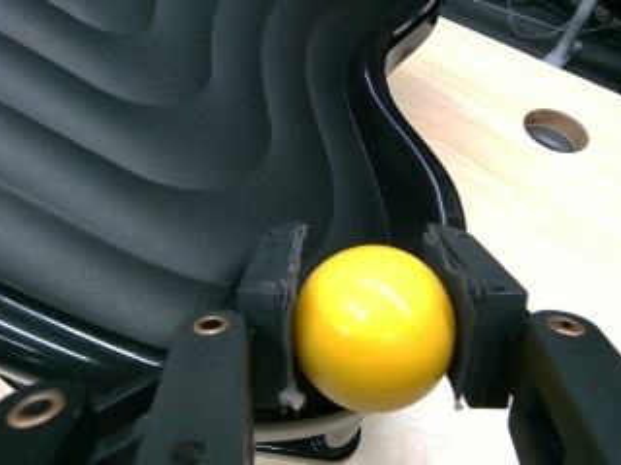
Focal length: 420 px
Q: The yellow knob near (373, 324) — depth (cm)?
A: 7.7
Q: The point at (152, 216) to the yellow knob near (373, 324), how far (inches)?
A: 2.5
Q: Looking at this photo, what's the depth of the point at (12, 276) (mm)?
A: 89
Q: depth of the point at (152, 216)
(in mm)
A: 109
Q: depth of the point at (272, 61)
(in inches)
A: 6.5
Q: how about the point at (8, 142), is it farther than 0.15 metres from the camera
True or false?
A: False.
